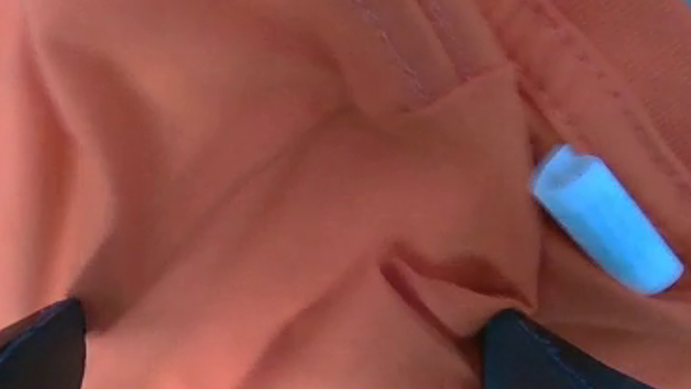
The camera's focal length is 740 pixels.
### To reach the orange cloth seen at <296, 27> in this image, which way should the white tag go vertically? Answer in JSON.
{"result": "up"}

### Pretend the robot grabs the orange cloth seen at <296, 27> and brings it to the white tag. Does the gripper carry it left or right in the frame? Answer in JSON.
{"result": "right"}

